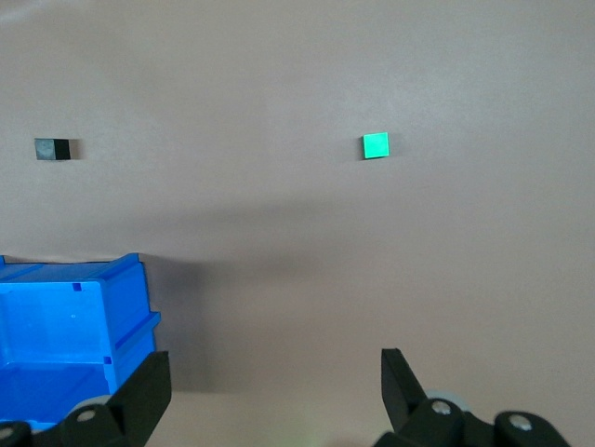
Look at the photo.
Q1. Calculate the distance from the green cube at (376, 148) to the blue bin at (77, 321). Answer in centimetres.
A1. 64.3 cm.

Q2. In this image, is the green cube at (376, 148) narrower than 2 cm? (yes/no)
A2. No.

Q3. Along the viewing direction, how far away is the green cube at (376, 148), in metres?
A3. 0.552 m.

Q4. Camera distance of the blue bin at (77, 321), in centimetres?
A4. 69.1 cm.

